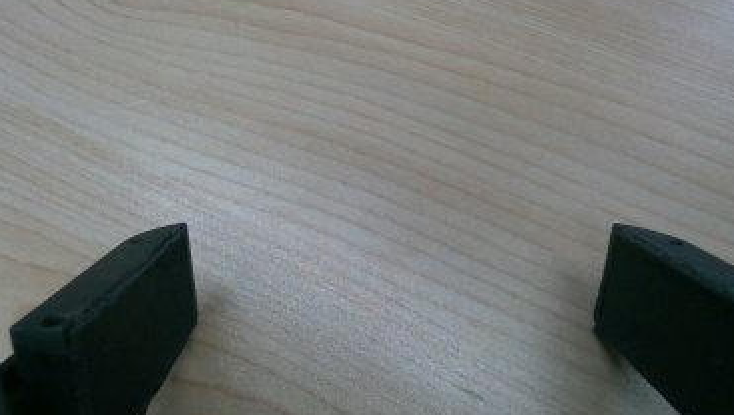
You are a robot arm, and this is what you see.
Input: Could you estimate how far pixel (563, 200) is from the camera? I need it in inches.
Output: Estimated at 4.5 in.
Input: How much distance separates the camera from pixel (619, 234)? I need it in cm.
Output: I'd estimate 7.9 cm.
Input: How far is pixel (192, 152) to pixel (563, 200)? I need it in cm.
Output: approx 10.0 cm
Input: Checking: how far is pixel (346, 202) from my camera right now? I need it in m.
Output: Approximately 0.112 m.
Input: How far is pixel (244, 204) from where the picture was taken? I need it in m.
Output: Its depth is about 0.111 m.
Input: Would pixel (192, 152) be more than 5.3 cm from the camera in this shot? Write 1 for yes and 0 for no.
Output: 1
